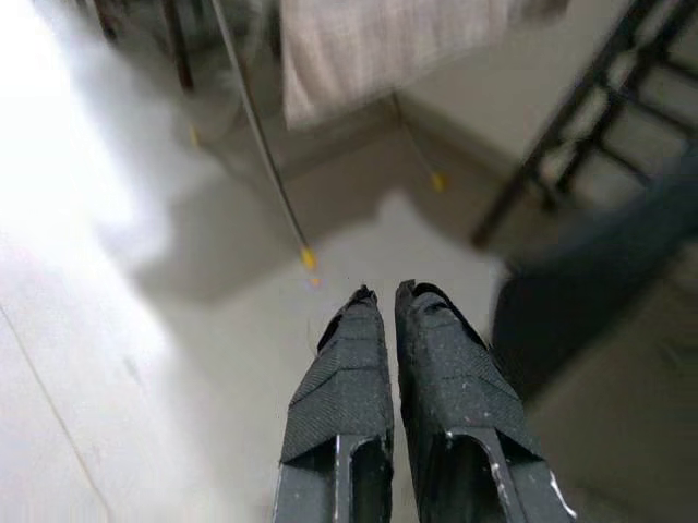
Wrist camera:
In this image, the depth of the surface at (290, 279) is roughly 98.3 centimeters.
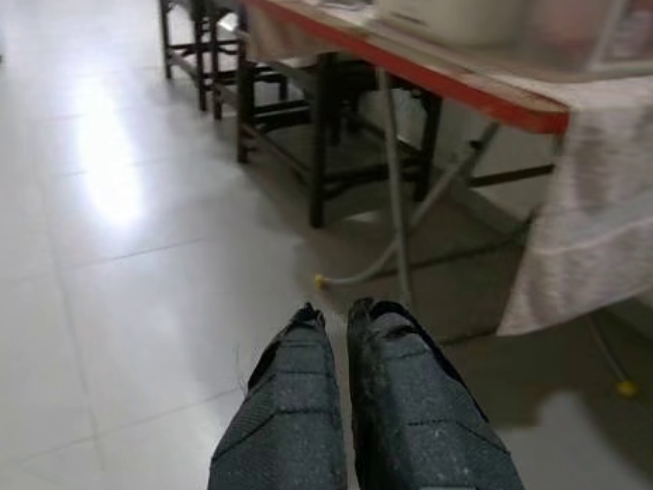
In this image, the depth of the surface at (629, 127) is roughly 48.4 centimeters.
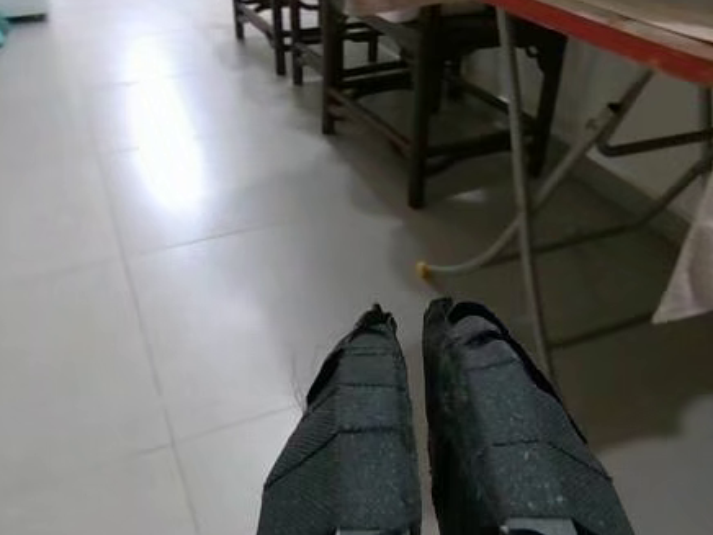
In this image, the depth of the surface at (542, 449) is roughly 6.6 centimeters.
